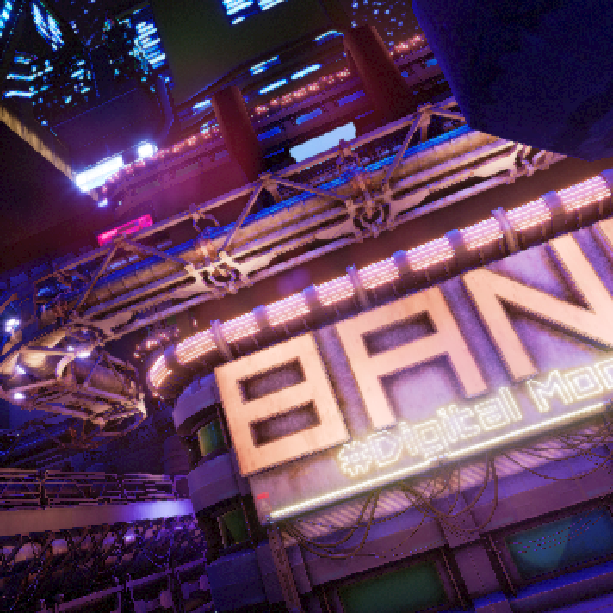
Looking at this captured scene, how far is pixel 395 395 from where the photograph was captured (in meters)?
17.0

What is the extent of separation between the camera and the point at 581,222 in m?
18.3

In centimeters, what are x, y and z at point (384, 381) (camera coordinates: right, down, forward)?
(225, 215, 1711)

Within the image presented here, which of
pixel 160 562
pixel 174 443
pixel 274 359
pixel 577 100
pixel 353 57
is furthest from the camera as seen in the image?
pixel 353 57

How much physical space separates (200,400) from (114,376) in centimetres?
836

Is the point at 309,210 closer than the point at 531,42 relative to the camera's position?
No

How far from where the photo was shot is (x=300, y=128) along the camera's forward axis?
2309 inches

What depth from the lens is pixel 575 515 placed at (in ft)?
55.4

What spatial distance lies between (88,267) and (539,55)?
5640 centimetres

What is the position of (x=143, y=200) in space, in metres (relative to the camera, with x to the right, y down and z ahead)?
(-18.58, -12.14, 60.00)

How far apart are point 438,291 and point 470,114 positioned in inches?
610

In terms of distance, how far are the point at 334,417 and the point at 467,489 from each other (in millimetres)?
4316

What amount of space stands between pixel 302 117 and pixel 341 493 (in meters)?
51.2

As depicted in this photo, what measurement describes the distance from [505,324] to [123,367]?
18.5 metres

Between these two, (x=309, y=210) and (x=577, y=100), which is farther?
(x=309, y=210)

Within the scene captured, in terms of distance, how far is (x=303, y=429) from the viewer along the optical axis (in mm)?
16529

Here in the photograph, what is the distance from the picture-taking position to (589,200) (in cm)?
1788

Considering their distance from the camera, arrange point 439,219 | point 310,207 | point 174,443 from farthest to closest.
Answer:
point 174,443 → point 439,219 → point 310,207

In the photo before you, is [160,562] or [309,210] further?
[160,562]

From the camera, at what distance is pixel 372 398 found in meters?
16.4

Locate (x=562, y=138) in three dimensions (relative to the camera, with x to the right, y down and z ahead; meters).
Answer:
(0.76, -0.51, 1.70)

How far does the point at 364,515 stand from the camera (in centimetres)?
1697

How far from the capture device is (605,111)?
4.63 feet
